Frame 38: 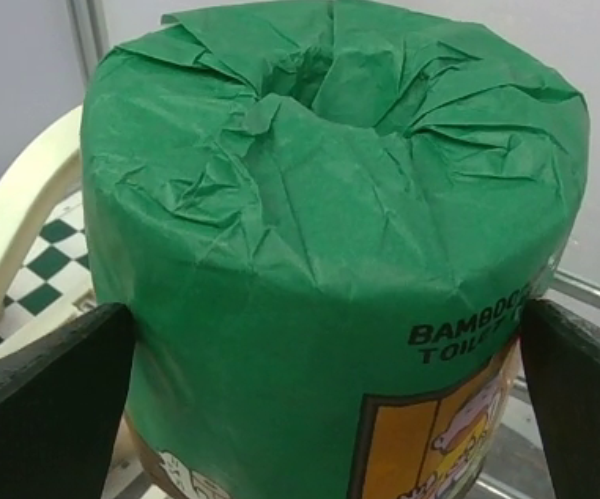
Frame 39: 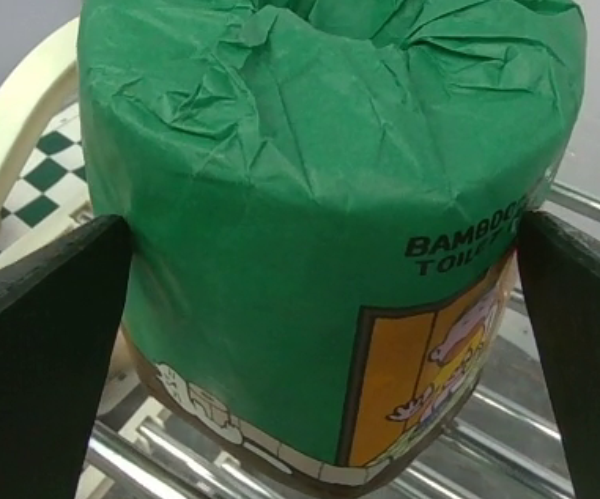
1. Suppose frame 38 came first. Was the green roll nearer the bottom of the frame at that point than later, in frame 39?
yes
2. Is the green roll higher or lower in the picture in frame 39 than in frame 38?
higher
